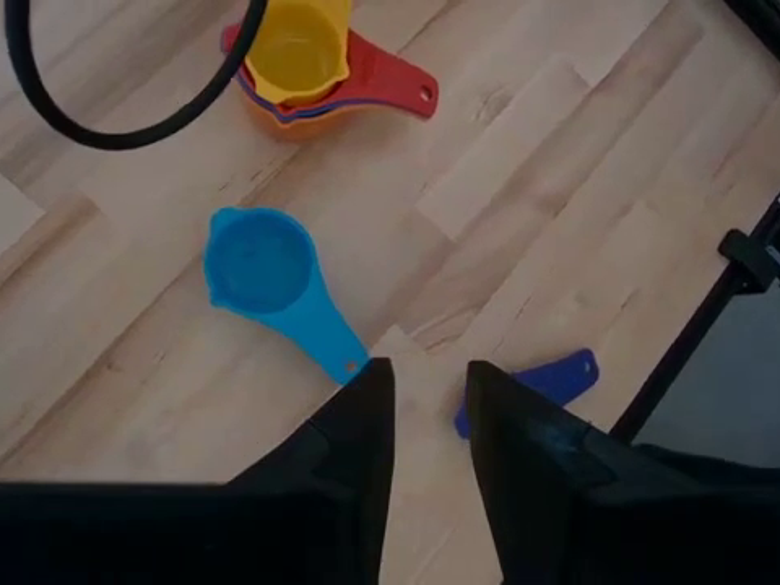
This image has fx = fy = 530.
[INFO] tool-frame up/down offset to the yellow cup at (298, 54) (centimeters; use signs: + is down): -8.8
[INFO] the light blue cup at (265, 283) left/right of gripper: left
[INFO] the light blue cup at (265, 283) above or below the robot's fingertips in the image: above
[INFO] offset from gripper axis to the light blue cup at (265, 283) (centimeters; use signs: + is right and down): [-9.6, 5.9]
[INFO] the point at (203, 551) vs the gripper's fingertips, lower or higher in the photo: lower
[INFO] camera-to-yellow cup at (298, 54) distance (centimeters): 34.9
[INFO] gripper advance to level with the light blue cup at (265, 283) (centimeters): 24.5
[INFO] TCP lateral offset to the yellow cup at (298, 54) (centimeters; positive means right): -7.3
